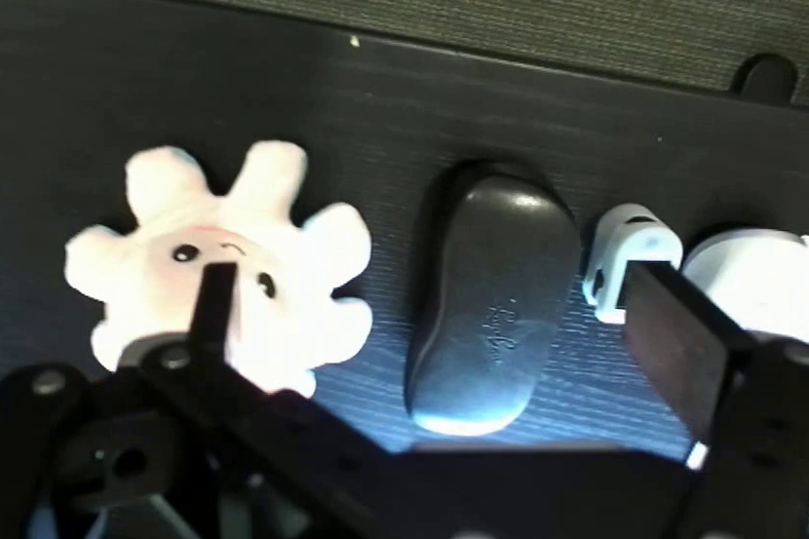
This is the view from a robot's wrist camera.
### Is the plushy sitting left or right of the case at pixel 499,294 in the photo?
Left.

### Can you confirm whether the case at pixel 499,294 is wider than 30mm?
Yes.

